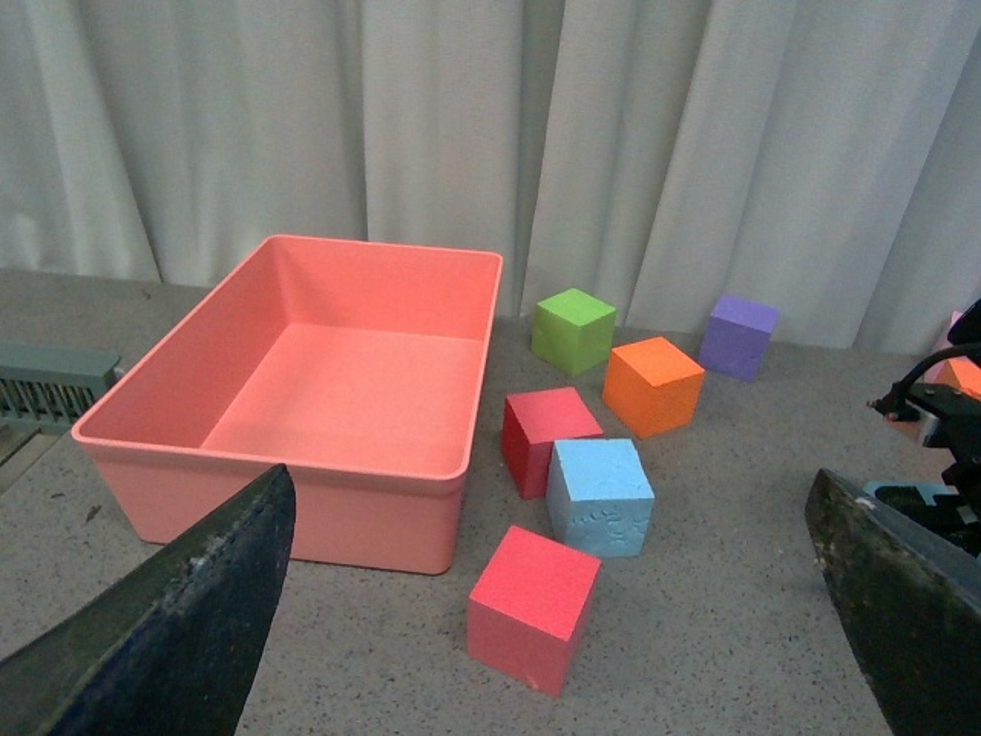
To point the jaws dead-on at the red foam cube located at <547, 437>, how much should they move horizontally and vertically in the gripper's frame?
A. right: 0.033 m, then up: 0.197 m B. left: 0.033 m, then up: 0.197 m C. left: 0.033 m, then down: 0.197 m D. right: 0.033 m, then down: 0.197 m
D. right: 0.033 m, then down: 0.197 m
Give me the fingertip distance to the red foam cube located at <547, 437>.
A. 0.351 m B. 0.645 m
A. 0.351 m
